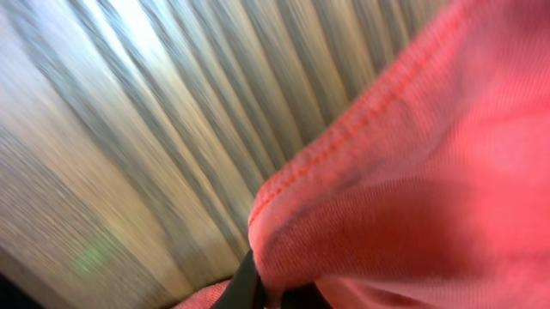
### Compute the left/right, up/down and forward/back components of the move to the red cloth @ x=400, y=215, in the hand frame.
4.5 cm right; 1.0 cm up; 0.8 cm forward

